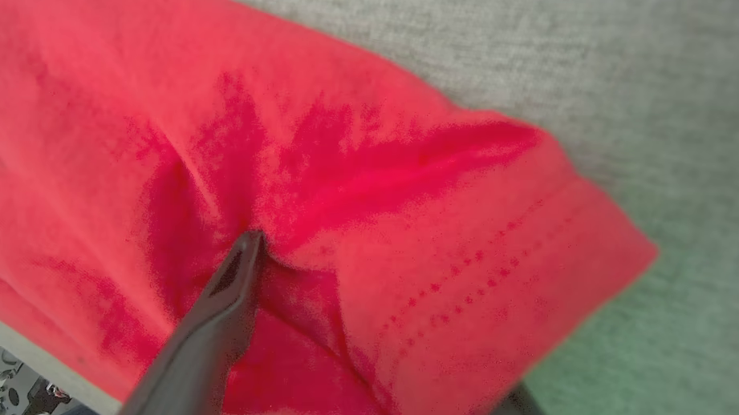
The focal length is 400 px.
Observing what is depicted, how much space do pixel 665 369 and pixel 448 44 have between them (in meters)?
0.072

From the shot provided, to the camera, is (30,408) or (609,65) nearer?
(609,65)

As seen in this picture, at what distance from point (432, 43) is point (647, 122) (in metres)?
0.039

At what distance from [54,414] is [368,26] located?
651 mm

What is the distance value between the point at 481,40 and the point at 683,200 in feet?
0.142

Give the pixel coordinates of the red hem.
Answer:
(520, 255)

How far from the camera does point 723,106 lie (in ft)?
0.212

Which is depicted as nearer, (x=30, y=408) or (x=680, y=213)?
(x=680, y=213)

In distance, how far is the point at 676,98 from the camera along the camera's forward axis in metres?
0.066

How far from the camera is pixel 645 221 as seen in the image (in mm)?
72

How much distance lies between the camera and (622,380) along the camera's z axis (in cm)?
7.8

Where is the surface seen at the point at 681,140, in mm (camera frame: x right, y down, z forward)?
(50, -11, 67)

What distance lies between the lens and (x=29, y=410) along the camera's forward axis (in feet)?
1.484

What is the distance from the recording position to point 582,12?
0.068 m

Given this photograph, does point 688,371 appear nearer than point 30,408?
Yes

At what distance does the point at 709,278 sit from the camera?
70mm

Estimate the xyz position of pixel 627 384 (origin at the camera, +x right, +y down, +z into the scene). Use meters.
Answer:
(0.049, 0.034, 0.078)

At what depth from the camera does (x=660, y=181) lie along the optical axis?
0.070 metres
